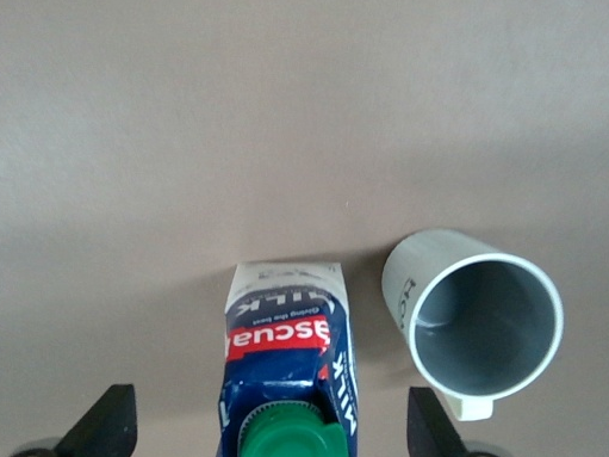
Operator: depth from camera for the carton
Spell it out.
Robot: Sixteen centimetres
Operator: Find the cup and give the pixel.
Robot: (485, 320)
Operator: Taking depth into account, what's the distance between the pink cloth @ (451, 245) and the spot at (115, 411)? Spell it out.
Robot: Not found
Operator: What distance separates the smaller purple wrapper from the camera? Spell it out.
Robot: Not in frame
Operator: How far is the spot at (76, 160) from where the picture was taken? Spell it out.
Robot: Thirty-two centimetres
Operator: Checking: how far is the spot at (25, 104) from the spot at (279, 399)? Spell it out.
Robot: Twenty-eight centimetres
